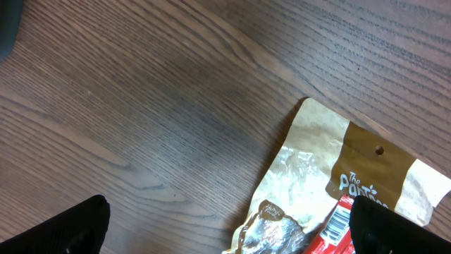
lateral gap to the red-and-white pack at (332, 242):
0.088 m to the right
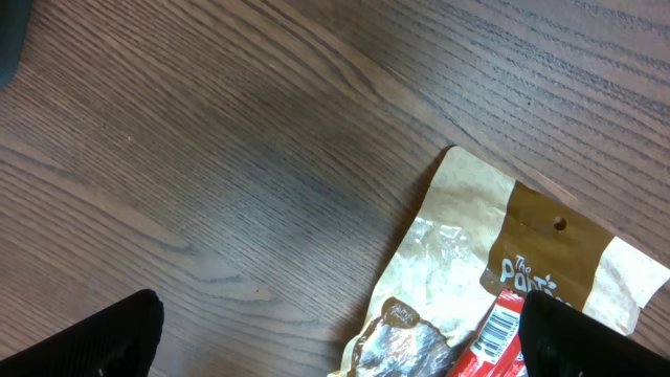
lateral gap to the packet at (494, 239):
0.088 m to the right
